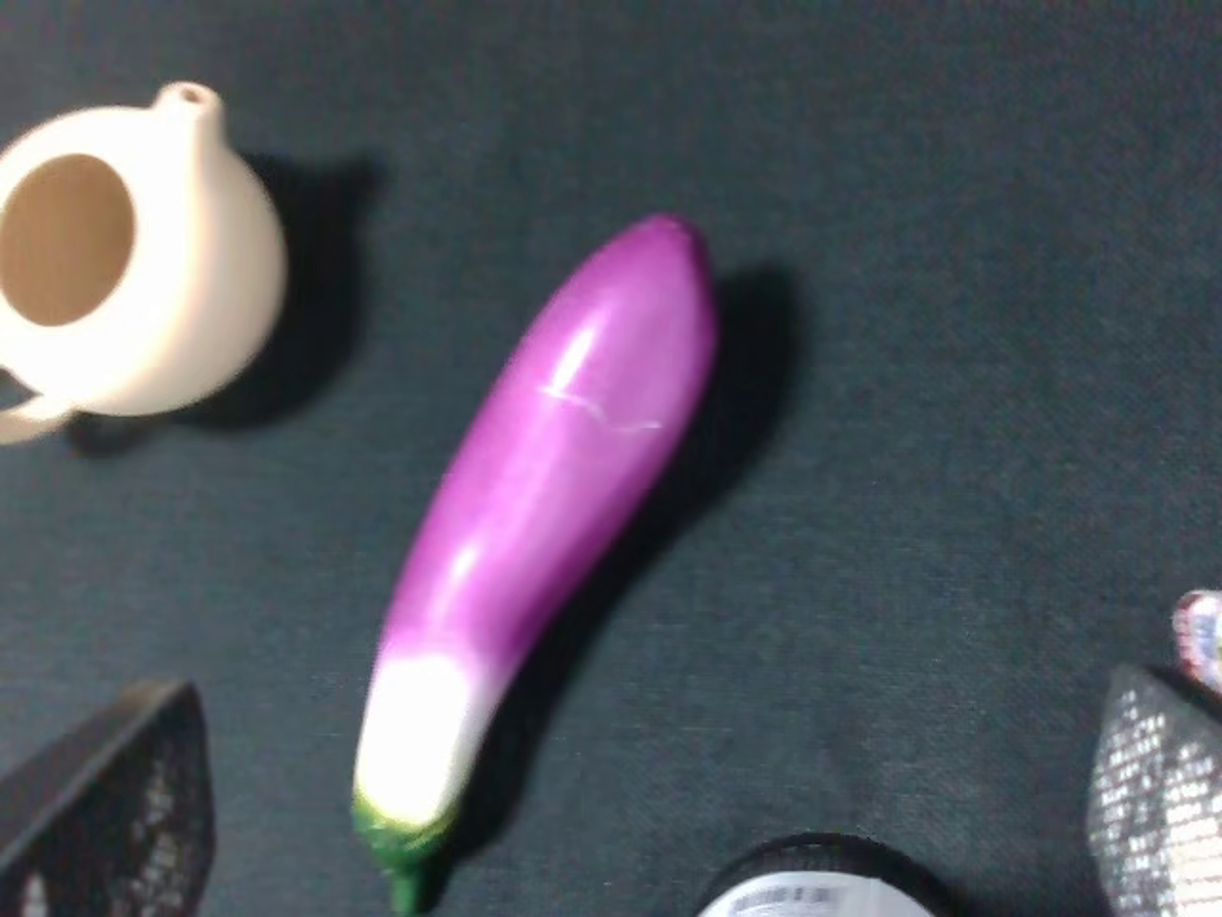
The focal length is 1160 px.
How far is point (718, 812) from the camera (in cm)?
32.5
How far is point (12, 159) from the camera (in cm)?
33.6
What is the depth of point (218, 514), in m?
0.366
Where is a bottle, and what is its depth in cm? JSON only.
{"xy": [804, 874], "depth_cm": 29.2}
